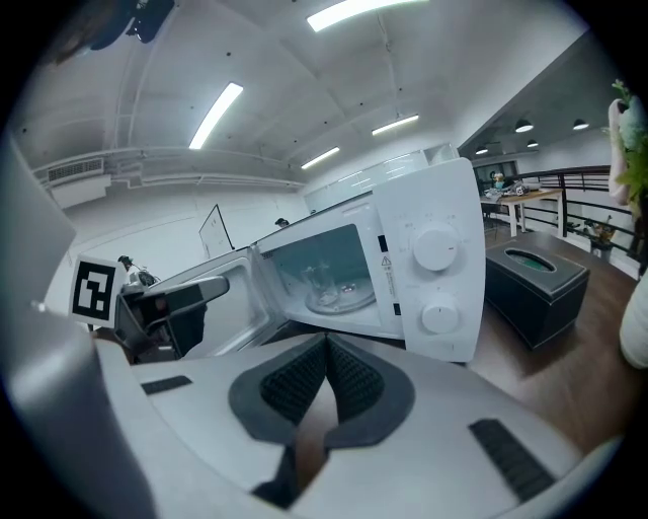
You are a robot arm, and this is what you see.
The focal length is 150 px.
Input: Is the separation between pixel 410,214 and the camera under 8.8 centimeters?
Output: No
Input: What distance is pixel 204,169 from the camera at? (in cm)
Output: 256
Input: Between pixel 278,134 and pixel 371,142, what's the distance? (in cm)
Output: 267
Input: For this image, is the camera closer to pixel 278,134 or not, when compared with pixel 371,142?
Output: Yes
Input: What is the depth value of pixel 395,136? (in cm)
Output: 354
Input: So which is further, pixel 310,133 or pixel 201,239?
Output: pixel 310,133
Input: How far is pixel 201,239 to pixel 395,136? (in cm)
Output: 556
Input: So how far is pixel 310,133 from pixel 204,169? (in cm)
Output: 295
